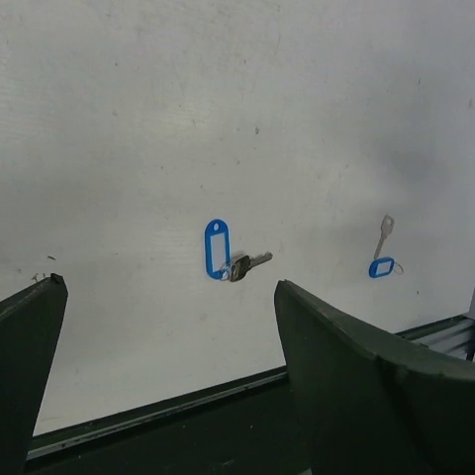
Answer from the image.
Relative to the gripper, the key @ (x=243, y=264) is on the right.
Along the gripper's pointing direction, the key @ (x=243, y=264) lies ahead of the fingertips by 4.4 inches.
